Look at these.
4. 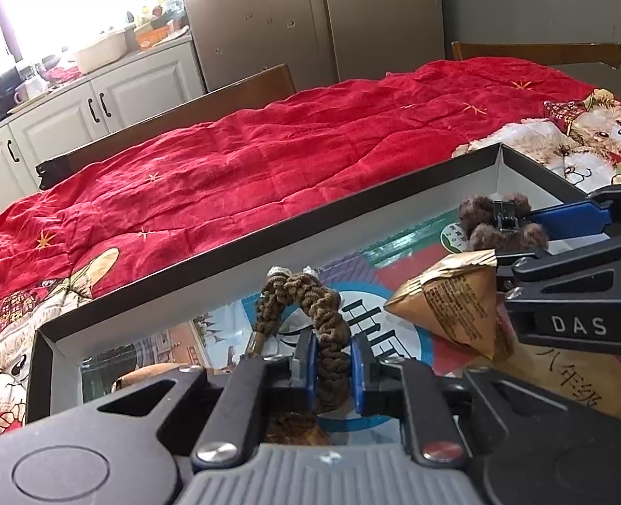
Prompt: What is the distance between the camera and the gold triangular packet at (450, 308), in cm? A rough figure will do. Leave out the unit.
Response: 15

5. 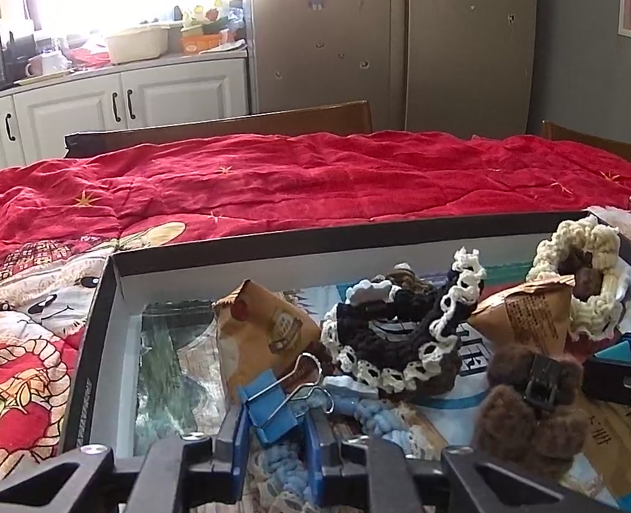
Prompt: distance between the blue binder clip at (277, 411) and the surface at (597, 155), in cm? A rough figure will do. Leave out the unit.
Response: 63

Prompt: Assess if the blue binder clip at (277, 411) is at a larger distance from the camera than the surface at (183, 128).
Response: nope

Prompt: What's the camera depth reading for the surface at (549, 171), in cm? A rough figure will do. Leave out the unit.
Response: 49

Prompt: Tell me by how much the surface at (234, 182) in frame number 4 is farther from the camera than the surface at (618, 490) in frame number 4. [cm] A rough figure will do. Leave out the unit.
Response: 30

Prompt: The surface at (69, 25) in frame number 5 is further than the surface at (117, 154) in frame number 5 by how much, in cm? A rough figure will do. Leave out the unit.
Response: 125

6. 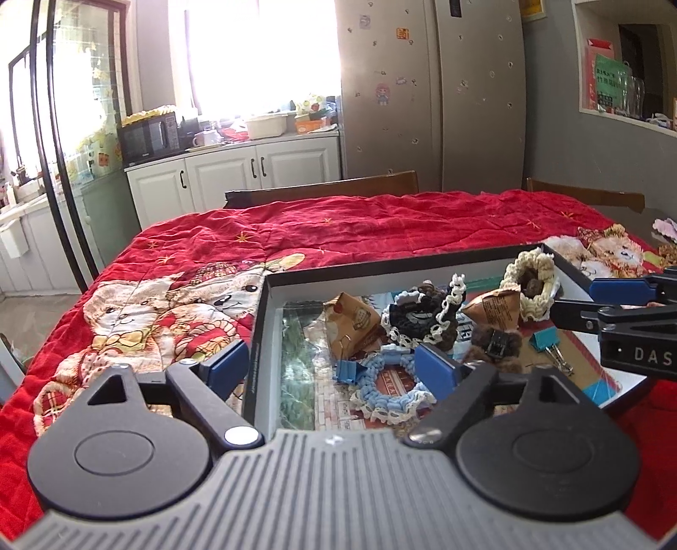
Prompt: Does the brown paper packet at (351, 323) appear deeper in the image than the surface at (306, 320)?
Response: nope

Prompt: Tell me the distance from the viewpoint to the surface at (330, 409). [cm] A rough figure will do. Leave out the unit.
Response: 20

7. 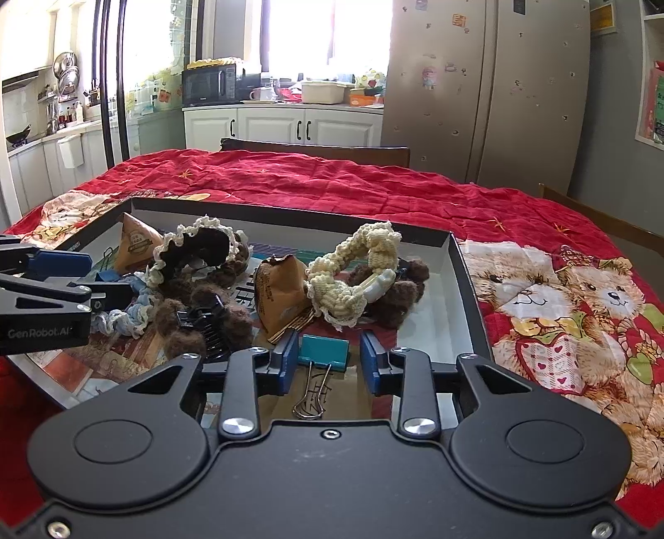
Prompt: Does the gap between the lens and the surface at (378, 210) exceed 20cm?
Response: yep

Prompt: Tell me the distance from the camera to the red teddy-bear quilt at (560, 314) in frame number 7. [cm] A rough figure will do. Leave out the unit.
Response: 21

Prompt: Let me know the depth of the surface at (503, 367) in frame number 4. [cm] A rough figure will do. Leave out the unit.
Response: 16

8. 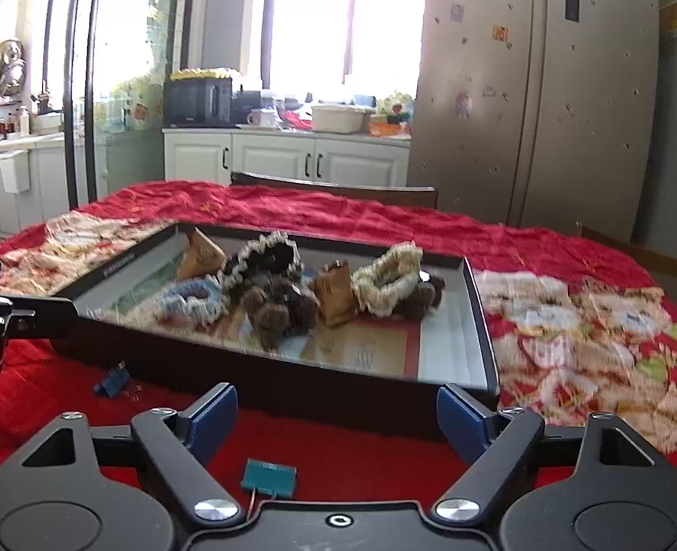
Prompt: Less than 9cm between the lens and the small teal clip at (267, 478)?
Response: nope

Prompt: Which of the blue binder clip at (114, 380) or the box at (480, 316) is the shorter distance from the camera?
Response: blue binder clip

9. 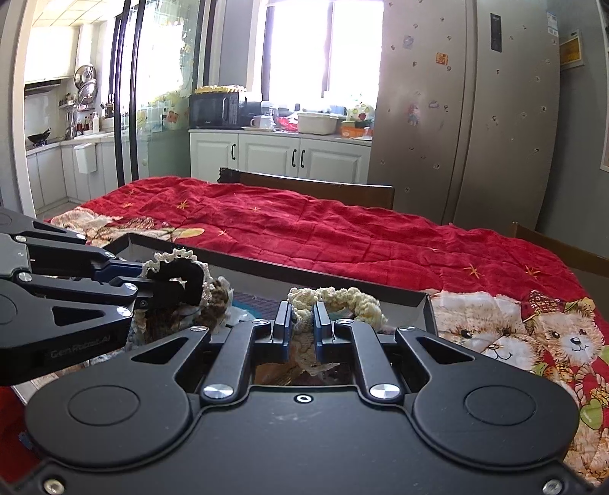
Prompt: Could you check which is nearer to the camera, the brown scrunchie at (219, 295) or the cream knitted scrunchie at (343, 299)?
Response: cream knitted scrunchie

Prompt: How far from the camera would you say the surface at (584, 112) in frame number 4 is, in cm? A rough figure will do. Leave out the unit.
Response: 34

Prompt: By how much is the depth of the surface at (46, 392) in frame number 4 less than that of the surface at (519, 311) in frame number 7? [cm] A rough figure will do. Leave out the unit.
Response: 6

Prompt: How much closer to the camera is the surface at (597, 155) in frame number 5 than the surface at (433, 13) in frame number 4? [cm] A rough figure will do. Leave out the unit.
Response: 64

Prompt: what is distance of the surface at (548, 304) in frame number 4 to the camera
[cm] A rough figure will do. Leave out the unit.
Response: 10

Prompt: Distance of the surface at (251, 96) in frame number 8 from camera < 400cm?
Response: yep

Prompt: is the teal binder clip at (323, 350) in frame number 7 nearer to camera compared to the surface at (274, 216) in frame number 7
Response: yep

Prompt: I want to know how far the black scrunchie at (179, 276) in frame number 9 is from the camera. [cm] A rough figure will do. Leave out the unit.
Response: 18

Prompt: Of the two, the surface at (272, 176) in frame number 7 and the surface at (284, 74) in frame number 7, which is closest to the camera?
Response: surface at (272, 176) in frame number 7

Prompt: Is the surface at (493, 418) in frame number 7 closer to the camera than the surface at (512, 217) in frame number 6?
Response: yep

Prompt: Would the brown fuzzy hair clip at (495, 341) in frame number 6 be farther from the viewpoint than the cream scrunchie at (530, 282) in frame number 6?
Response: nope

